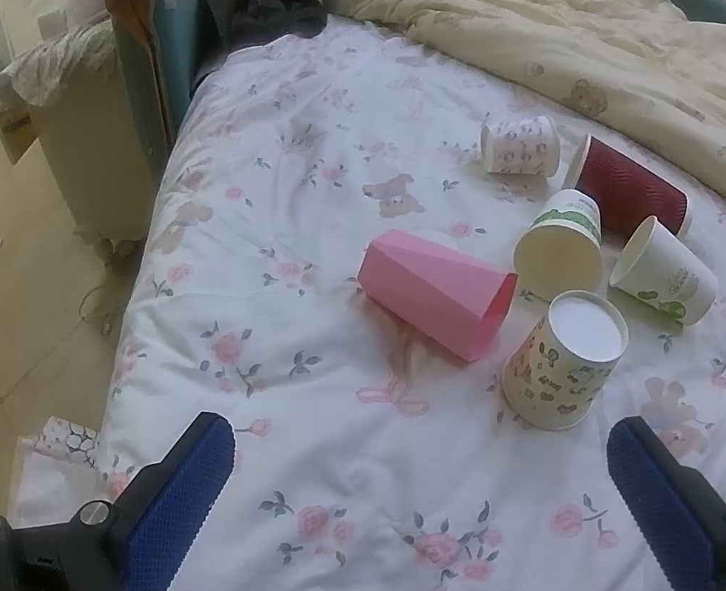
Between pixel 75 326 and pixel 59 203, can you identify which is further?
pixel 59 203

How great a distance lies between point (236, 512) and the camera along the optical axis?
205 mm

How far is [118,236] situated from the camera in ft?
3.045

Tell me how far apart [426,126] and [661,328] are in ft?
1.129

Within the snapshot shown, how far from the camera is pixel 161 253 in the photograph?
1.091ft

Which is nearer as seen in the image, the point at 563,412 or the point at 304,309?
the point at 563,412

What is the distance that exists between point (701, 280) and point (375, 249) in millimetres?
256

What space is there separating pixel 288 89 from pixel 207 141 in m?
0.155

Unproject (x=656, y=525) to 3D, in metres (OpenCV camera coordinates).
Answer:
(0.060, 0.049, 0.069)

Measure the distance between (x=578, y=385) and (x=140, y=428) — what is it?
0.845ft

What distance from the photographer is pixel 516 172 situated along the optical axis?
0.426 m

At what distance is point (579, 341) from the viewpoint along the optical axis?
0.219 metres

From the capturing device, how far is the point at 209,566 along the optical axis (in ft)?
0.592

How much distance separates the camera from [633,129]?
1.540 ft

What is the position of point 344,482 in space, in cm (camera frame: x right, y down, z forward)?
(-1.2, 10.3, 22.9)

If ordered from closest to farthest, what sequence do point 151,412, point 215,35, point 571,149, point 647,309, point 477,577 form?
1. point 477,577
2. point 151,412
3. point 647,309
4. point 571,149
5. point 215,35

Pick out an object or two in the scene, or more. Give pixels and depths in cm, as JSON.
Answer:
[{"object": "cartoon-print cup", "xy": [564, 359], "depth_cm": 22.0}, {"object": "cream quilt", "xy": [704, 68], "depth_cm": 57.8}, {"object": "flowered bed sheet", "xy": [345, 478], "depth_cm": 23.1}, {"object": "small patterned cup", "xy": [521, 144], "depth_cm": 40.2}, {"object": "pink cup", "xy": [439, 295], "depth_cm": 26.3}, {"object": "green-banded cup", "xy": [564, 248], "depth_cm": 29.0}]

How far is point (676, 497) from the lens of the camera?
0.064 metres
